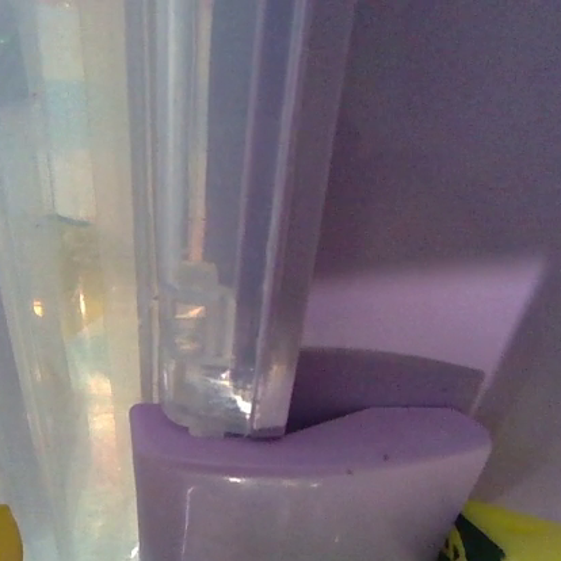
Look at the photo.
Prompt: Please say if the purple latch seen at (306, 516) is on the left or right of the tool.
Response: Right

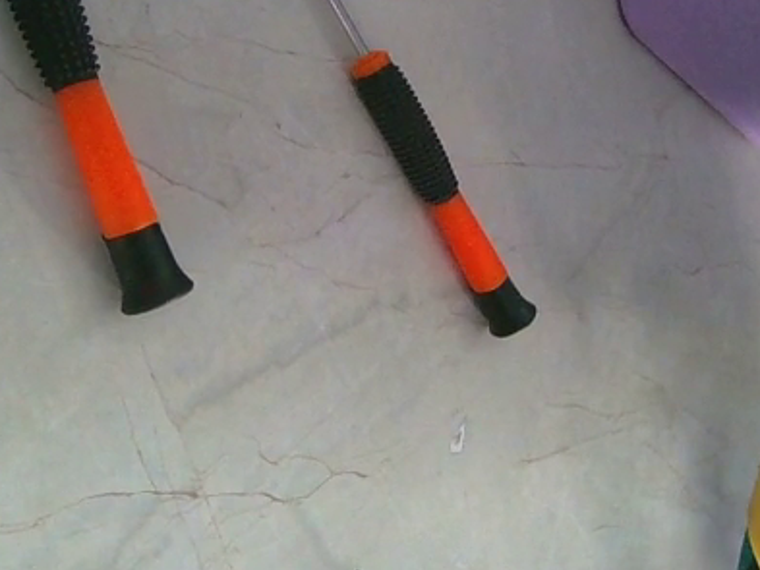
Prompt: Please say if the orange-black screwdriver seen at (422, 155) is on the left or right of the tool.
Response: Right

